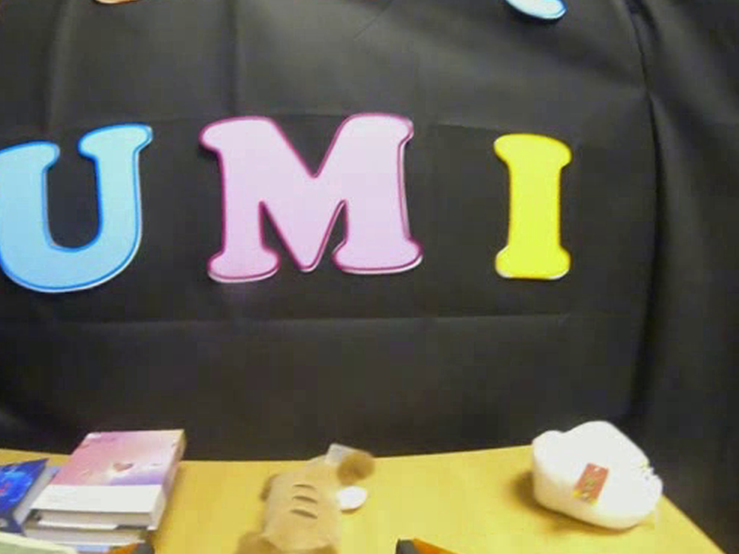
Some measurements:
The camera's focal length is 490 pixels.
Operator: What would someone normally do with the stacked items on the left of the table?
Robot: They look like books, which are normally used for reading.
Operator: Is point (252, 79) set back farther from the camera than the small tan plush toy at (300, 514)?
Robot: Yes.
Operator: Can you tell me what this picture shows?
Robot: Colourful cut-out letters hang on a black cloth behind a light wooden table holding books, a tan plush toy and a soft-looking white item with a small red and gold tag.
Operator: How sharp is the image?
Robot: Somewhat soft and slightly blurry.
